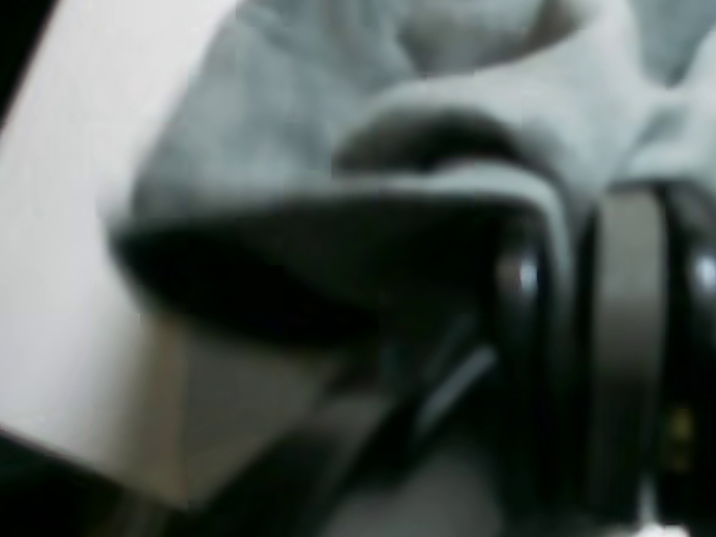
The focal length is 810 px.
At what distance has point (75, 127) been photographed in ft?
0.963

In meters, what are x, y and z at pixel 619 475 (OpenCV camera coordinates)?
(0.031, 0.025, 0.094)

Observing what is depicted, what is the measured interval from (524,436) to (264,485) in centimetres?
3.6

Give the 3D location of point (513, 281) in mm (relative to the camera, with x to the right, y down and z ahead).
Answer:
(18, 1, 93)

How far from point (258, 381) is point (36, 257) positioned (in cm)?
8.3

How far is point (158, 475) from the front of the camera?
27.1 cm

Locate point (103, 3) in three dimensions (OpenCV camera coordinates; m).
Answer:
(-0.078, -0.085, 0.296)

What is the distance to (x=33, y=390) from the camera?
28.8 cm

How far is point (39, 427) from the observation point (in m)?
0.285

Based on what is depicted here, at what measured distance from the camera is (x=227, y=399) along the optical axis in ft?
0.874

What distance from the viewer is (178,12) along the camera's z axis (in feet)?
0.942

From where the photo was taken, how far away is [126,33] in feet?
0.958

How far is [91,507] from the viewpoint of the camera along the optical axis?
1.072 metres

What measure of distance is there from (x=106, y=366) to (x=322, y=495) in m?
0.223

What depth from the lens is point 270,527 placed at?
0.067 metres
